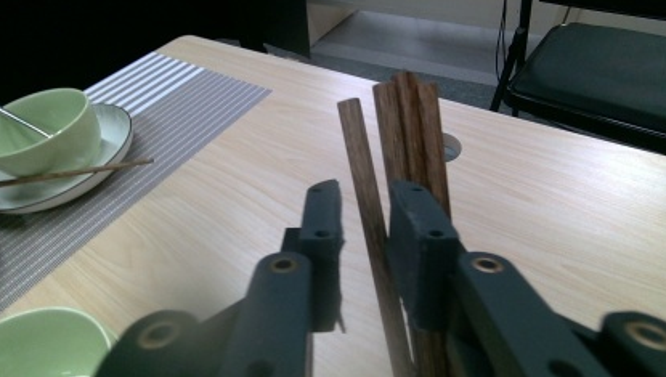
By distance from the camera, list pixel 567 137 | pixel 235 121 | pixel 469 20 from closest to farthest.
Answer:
pixel 567 137
pixel 235 121
pixel 469 20

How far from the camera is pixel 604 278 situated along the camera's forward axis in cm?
26.4

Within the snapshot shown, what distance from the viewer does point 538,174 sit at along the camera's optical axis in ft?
1.108

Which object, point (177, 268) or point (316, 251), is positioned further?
point (177, 268)

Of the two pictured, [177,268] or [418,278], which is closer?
[418,278]

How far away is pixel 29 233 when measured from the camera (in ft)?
1.202

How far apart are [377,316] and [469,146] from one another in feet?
0.692

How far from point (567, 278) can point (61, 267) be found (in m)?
0.447

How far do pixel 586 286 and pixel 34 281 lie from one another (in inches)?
18.77

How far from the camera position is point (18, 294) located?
0.318m

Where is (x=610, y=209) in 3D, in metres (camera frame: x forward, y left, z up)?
(0.302, -0.243, -0.018)

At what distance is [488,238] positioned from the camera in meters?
0.298

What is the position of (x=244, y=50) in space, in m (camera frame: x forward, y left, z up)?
(0.585, 0.149, 0.233)

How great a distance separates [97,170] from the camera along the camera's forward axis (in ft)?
1.203

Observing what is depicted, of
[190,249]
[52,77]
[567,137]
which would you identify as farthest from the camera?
[52,77]

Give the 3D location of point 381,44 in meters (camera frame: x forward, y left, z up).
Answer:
(1.875, -0.260, 0.780)

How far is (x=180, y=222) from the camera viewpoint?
35.2 cm

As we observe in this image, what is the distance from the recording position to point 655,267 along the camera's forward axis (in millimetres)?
265

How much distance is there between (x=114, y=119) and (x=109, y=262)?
0.697ft

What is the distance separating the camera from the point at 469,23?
1.409 metres

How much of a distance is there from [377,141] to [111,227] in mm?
298

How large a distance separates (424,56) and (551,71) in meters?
1.006
